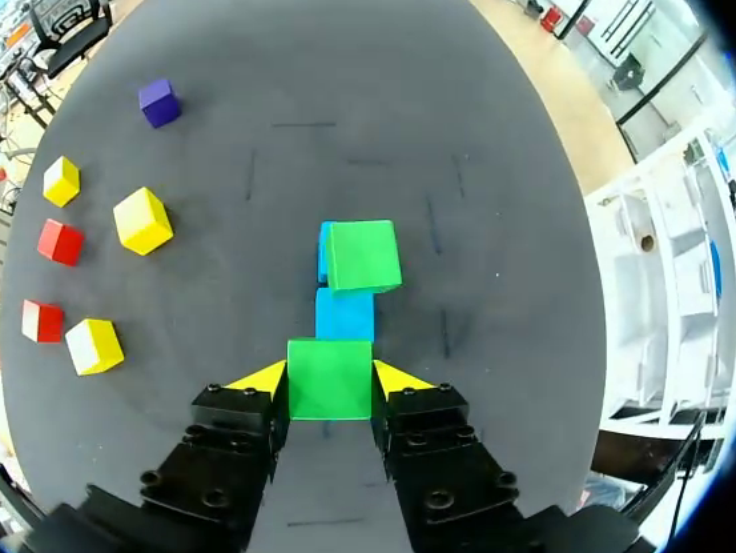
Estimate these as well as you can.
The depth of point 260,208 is 7 in.
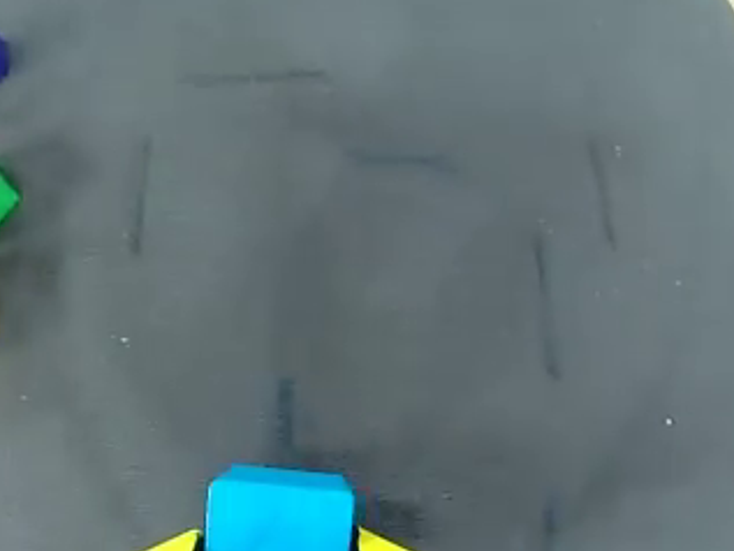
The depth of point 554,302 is 6 in.
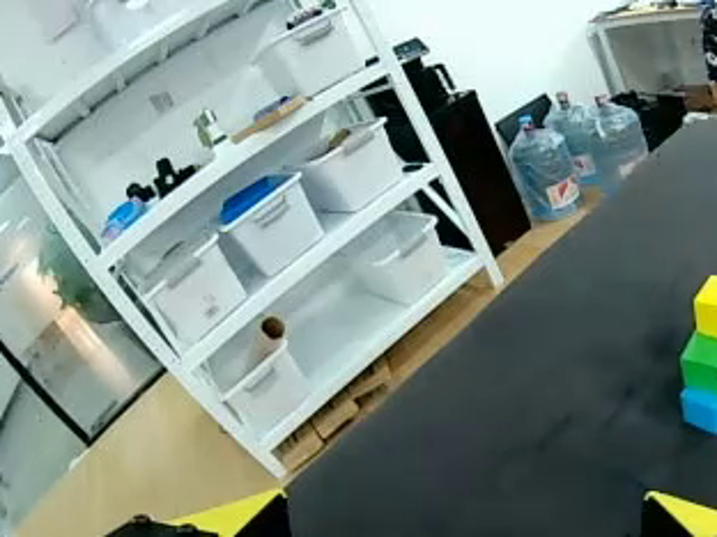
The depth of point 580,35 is 90 in.
